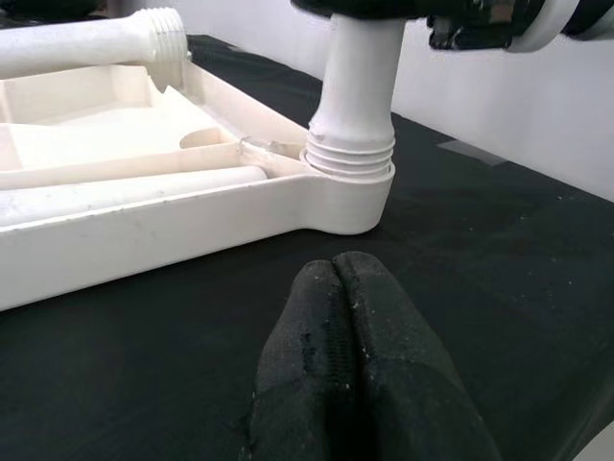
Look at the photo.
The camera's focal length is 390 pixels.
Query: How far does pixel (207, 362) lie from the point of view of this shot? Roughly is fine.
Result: 0.17 m
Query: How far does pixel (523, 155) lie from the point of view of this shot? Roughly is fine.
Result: 0.39 m
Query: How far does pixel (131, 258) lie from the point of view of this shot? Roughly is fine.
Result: 0.19 m
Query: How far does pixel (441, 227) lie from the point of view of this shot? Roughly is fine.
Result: 0.28 m
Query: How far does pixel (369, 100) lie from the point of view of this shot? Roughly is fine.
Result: 0.21 m
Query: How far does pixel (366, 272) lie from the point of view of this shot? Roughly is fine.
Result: 0.08 m
